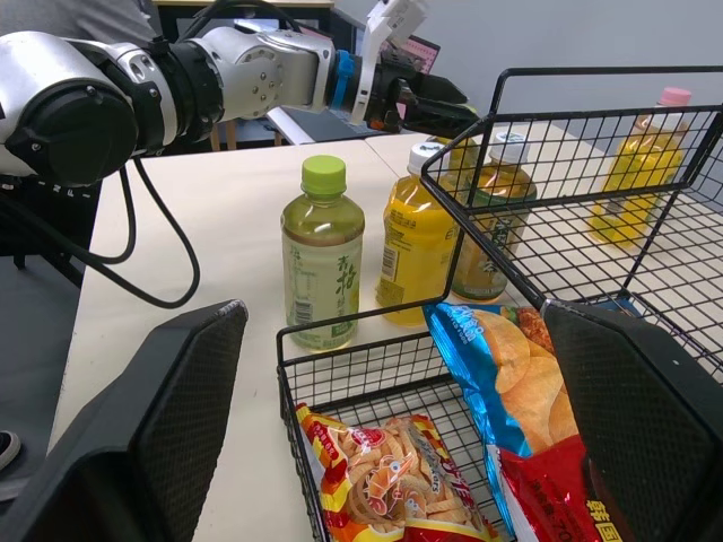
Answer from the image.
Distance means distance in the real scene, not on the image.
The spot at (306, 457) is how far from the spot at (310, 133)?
approximately 94.8 cm

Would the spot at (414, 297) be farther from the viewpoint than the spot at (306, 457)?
yes

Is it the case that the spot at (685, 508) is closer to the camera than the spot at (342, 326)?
yes

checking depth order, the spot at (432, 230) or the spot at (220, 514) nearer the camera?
the spot at (220, 514)

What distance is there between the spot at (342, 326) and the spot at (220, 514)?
approximately 15.5 cm

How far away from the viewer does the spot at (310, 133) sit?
approximately 107.1 cm

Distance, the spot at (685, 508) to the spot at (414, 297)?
approximately 31.3 cm

